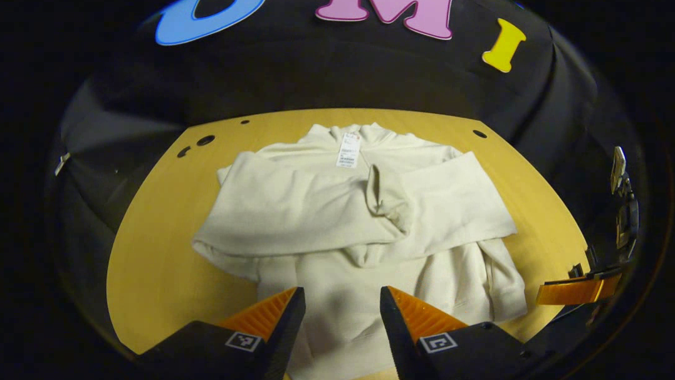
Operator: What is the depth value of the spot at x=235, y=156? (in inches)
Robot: 16 inches.
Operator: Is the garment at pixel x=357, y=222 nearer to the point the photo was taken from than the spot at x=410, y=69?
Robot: Yes.
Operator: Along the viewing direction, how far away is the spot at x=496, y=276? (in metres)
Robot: 0.18 metres.
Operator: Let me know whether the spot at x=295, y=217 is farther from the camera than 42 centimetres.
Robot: No.
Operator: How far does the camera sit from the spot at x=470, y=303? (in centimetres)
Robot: 16 centimetres.
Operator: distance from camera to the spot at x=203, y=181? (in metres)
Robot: 0.34 metres.
